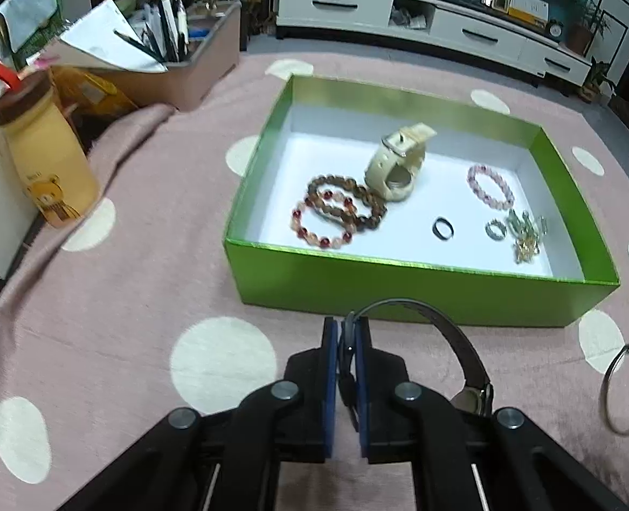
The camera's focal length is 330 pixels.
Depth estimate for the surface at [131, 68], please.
27.0 cm
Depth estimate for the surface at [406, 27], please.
145.1 cm
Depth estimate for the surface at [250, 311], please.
22.5 cm
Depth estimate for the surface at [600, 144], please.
42.9 cm
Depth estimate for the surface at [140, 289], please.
22.7 cm
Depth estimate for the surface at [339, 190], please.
29.4 cm
